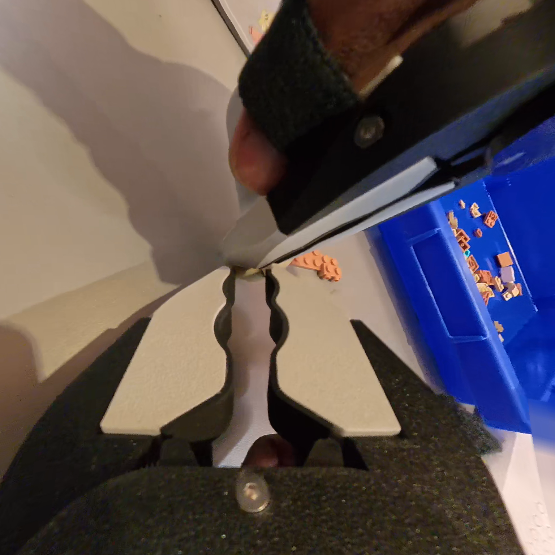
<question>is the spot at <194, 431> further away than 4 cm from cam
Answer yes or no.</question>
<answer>yes</answer>
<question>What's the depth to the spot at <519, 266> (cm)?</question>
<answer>From where the picture was taken, the spot at <519, 266> is about 41.2 cm away.</answer>
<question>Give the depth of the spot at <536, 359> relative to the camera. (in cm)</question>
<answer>In this image, the depth of the spot at <536, 359> is roughly 27.8 cm.</answer>
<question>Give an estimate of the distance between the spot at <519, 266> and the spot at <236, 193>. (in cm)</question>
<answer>distance from the spot at <519, 266> to the spot at <236, 193> is roughly 41.0 cm</answer>
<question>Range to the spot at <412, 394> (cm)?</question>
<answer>Looking through the camera, the spot at <412, 394> is about 7.4 cm away.</answer>
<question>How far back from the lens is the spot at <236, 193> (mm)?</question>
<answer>The distance between the lens and the spot at <236, 193> is 181 mm.</answer>
